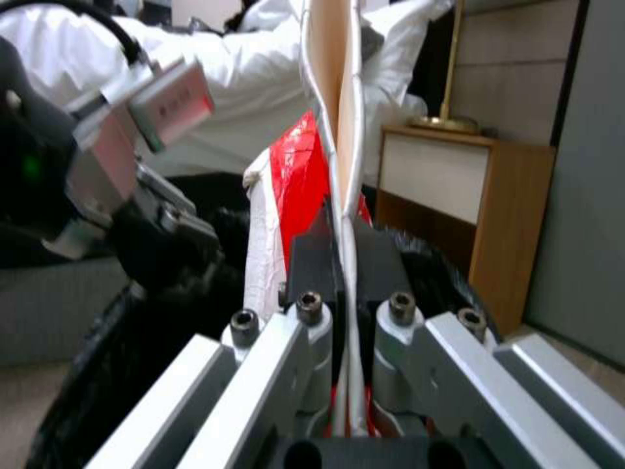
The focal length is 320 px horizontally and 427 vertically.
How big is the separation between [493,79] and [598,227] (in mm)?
457

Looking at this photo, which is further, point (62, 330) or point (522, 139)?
point (522, 139)

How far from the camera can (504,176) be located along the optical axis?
0.785 metres

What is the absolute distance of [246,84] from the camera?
0.715 meters

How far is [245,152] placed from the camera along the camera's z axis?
77.3cm

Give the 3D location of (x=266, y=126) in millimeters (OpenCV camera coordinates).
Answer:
(-117, -206, 794)

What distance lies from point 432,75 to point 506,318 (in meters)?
0.700

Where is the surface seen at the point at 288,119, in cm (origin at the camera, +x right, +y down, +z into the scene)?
(-6.5, -22.9, 83.2)

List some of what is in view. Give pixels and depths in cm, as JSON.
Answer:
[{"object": "nightstand", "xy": [482, 195], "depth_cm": 77.1}]

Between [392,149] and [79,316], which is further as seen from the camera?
[392,149]

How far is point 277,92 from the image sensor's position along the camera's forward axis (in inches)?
30.67

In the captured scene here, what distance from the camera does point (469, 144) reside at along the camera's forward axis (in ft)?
2.563

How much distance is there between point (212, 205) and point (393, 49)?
2.461 ft

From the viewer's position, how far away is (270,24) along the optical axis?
3.068ft

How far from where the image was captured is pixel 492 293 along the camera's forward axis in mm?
872

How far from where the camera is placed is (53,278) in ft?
2.051

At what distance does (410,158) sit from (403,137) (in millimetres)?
57

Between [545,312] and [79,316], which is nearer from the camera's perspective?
[79,316]
